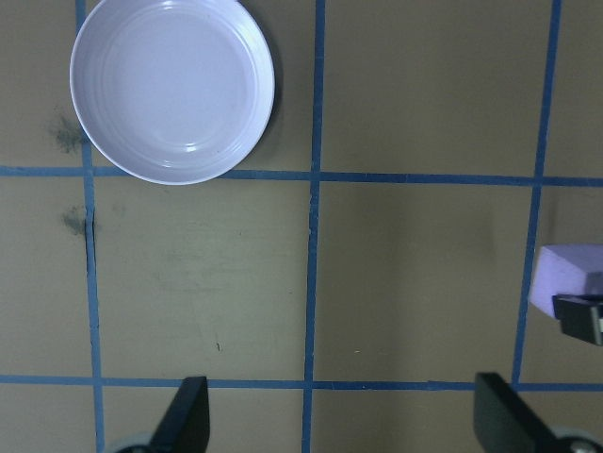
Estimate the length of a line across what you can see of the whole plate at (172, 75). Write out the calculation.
True size ≈ 19.6 cm
Edge pixels: (72, 92), (273, 92)
Size in the image = 273 - 72 = 201 px
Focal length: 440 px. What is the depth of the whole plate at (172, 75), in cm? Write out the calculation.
Distance from the camera = focal length · true size / size in the image = 440 · 19.6 / 201 = 42.9 cm
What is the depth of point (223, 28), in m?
0.434
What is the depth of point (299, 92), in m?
0.450
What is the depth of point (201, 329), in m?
0.486
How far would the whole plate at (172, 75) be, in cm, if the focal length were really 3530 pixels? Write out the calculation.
Distance from the camera = focal length · true size / size in the image = 3530 · 19.6 / 201 = 344.2 cm
